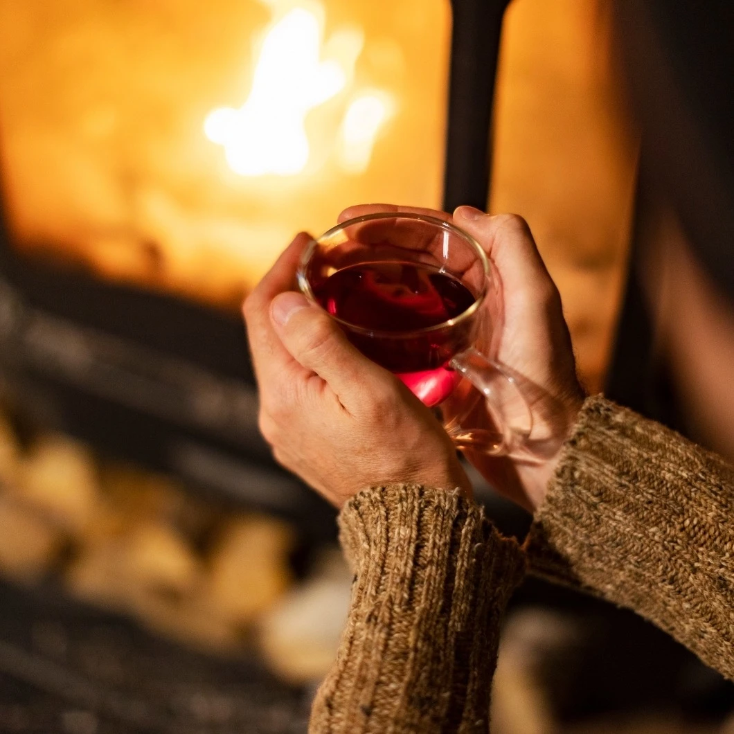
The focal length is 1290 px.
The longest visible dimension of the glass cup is 0.110 m.
